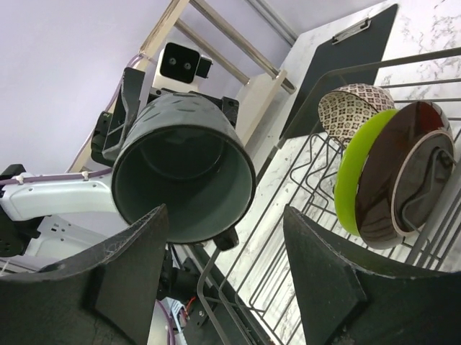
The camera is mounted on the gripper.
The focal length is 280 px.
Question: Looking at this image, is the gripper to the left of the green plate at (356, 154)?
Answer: yes

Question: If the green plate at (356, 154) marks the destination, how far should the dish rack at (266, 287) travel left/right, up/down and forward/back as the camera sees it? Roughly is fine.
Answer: 0.06 meters right, 0.21 meters up and 0.20 meters back

